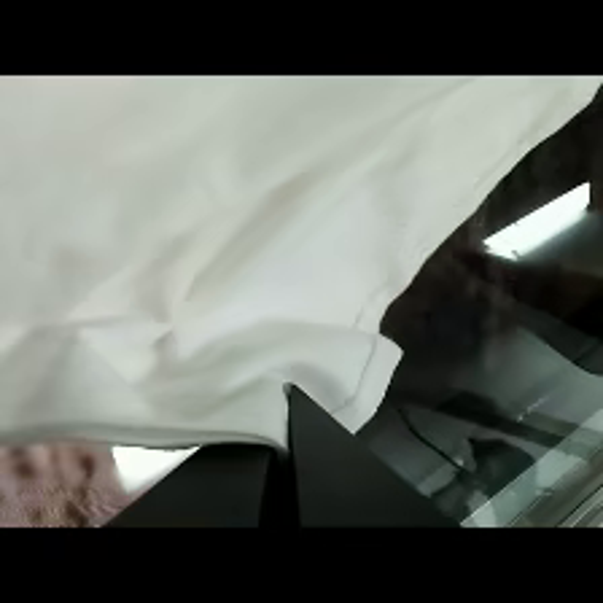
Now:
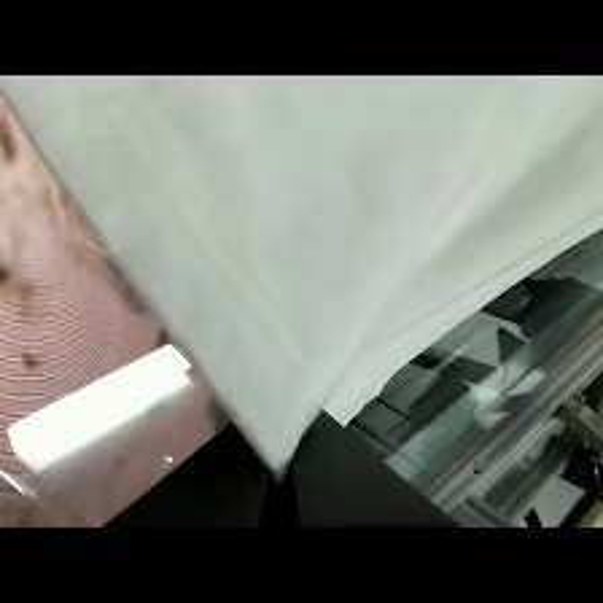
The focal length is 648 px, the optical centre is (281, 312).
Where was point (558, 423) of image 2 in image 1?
out of view
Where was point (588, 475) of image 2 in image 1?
out of view
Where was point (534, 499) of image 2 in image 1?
out of view
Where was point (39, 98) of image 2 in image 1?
out of view
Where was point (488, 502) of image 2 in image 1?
out of view
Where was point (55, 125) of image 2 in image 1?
out of view
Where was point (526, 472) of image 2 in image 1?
out of view
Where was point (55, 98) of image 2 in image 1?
out of view
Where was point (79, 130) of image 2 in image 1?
out of view
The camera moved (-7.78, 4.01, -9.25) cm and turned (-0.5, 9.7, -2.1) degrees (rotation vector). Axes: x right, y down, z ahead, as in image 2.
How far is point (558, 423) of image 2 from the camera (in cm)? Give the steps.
In image 1: out of view, so can't triangulate
Depth by eye: about 62.6 cm
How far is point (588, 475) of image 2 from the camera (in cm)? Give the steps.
In image 1: out of view, so can't triangulate
Depth by eye: about 74.1 cm
